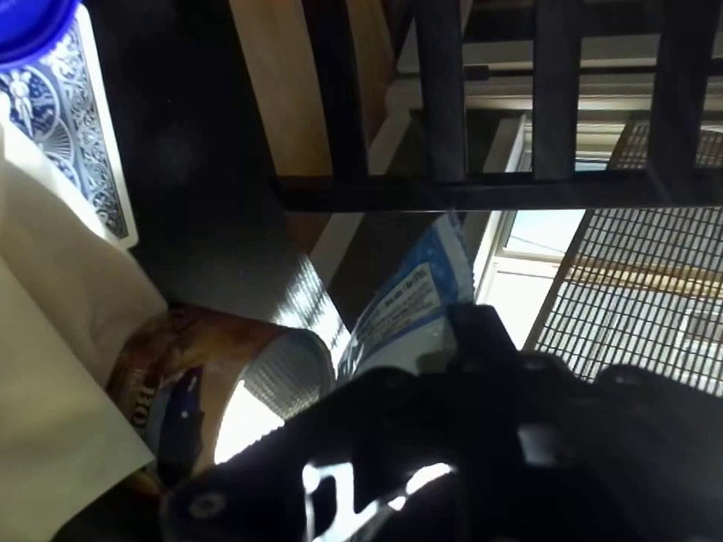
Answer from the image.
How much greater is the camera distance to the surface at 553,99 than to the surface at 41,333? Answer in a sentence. It's 0.446 m deeper.
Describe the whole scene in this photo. The view is turned sideways and shows a dark table holding an open can, a patterned blue and white card and some pale paper-like material, with a blue and white bag nearby. Black gripper parts fill the lower foreground. Behind the table are a dark slatted chair back and a window with a woven blind.
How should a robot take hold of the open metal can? Grip its outer sides, avoiding the rim.
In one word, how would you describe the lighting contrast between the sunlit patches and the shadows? High
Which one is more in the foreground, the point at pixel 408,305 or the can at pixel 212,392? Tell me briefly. The point at pixel 408,305, I think.
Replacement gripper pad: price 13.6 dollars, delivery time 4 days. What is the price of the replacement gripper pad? The replacement gripper pad costs 13.6 dollars.
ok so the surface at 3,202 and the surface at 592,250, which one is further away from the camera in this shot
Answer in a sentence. The surface at 592,250 is deeper.
